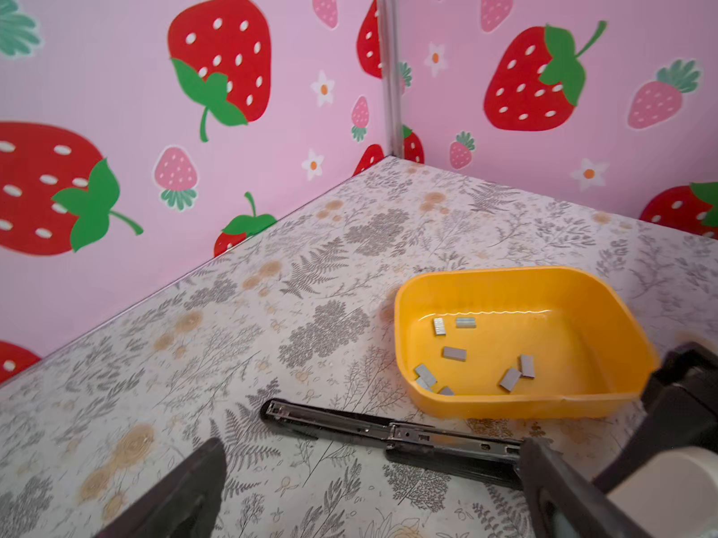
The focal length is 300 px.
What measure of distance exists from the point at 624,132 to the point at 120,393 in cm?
86.7

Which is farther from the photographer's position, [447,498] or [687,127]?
[687,127]

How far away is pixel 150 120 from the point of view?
492 millimetres

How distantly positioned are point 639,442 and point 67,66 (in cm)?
66.5

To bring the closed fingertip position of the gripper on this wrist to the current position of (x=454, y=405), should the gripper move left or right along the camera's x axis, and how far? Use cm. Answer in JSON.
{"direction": "right", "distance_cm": 8.6}

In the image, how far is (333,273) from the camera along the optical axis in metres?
0.51

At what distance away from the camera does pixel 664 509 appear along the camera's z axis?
117mm

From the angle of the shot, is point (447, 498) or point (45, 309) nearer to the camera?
point (447, 498)

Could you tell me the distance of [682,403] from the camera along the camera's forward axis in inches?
5.23

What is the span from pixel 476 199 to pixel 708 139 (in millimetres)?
346

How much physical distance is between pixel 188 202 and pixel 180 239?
65 mm

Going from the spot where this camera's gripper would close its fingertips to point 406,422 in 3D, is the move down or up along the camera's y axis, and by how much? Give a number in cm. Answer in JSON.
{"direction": "down", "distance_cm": 8.8}

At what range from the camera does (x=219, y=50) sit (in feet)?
1.72

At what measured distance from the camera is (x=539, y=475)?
0.266 ft

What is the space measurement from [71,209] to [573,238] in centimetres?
77.9

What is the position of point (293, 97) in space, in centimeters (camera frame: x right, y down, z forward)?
(-13.2, -32.5, 63.8)

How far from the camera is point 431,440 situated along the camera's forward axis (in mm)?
278

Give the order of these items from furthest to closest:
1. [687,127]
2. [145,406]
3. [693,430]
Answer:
[687,127] → [145,406] → [693,430]

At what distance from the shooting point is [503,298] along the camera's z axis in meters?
0.39

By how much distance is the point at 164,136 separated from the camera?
0.51 meters

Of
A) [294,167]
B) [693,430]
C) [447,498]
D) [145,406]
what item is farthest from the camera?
[294,167]

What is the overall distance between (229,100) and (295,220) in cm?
22.8

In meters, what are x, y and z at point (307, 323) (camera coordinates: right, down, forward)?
(-0.074, 0.077, 0.443)

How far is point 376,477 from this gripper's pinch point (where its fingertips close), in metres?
0.24

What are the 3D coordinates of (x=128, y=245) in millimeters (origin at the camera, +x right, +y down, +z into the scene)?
(-380, -35, 524)

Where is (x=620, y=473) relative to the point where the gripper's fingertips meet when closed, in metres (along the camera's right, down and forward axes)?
(0.126, 0.040, 0.046)
